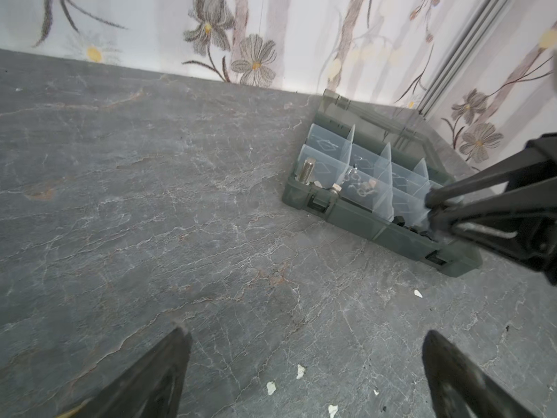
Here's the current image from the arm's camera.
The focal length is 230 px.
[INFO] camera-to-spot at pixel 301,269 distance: 275 mm.
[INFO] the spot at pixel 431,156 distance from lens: 510 mm.
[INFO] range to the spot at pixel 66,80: 357 mm.
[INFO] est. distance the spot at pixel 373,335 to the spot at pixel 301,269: 104 mm.
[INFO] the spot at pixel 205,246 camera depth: 264 mm.
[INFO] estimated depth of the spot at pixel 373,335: 249 mm.
